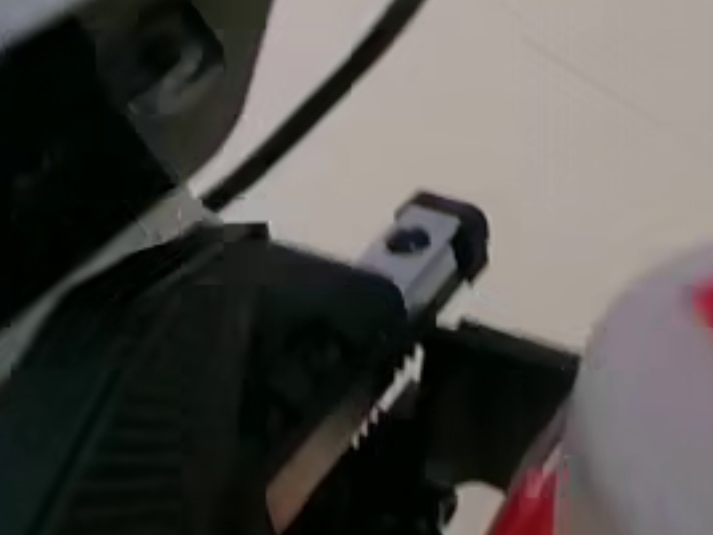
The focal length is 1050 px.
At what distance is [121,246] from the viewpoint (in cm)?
11.4

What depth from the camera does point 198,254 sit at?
86 millimetres

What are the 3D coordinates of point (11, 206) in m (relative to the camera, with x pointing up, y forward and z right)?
(0.005, 0.089, -0.027)

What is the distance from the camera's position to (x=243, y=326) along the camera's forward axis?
0.287 ft

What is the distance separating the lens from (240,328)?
8.7 centimetres

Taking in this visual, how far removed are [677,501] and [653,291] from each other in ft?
0.048

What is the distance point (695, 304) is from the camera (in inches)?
2.84

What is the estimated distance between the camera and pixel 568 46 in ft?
1.412

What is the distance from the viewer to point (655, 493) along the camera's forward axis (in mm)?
70

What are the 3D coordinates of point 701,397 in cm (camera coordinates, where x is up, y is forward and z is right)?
(-0.9, 7.1, 2.4)

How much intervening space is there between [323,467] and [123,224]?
1.38 inches

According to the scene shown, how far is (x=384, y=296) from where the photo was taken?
12.6cm

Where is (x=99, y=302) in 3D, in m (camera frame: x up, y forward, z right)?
(-0.002, 0.080, -0.018)

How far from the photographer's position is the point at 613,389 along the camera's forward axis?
0.073m
